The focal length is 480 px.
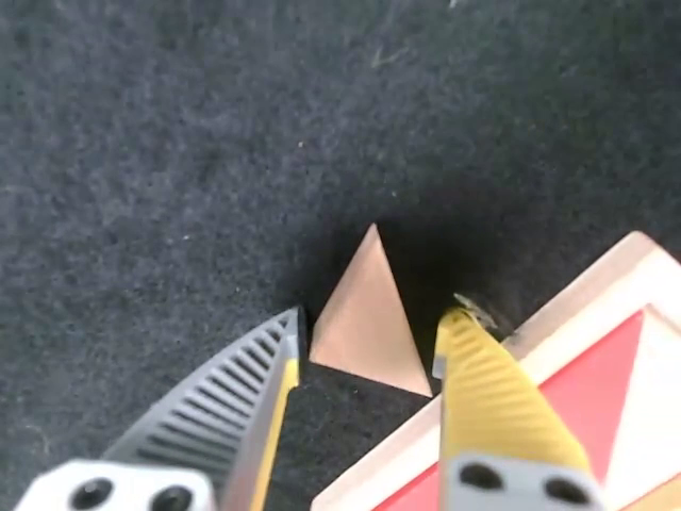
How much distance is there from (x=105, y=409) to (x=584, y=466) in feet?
0.357

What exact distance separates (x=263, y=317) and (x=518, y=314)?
0.057m

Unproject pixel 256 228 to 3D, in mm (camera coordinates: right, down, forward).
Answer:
(-15, -4, 98)

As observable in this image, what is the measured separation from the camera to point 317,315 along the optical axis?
0.110m

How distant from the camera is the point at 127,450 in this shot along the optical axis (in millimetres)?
80

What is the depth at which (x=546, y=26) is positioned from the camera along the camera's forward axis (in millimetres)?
79

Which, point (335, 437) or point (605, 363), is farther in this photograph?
point (335, 437)

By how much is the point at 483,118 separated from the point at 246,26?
1.74 inches

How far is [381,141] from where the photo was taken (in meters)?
0.090

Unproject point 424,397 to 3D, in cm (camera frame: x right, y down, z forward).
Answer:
(2.4, 3.7, 12.2)

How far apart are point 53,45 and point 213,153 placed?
0.031m

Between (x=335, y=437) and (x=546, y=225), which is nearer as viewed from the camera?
(x=546, y=225)

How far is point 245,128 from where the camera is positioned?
8.9cm

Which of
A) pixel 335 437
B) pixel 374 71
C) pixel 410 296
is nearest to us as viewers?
pixel 374 71

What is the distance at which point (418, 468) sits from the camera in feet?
0.417

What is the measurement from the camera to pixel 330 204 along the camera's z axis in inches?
3.77

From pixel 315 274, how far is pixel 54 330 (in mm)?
62

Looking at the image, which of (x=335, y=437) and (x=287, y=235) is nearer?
(x=287, y=235)

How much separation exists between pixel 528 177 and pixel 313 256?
0.045m

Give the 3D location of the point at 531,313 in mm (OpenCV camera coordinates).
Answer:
(45, 14, 109)

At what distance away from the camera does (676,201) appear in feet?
0.309

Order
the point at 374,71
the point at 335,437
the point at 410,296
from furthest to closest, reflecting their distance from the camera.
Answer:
1. the point at 335,437
2. the point at 410,296
3. the point at 374,71

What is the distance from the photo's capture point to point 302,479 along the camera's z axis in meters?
0.137
